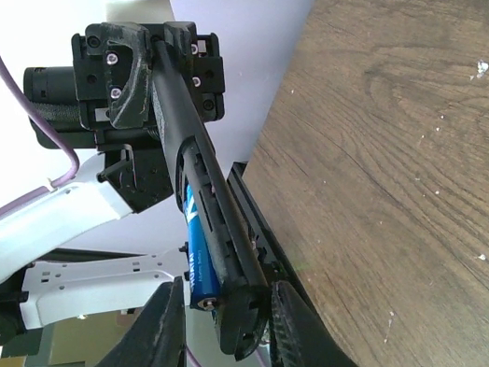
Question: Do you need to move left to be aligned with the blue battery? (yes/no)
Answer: yes

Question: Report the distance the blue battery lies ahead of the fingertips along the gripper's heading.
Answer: approx. 7 millimeters

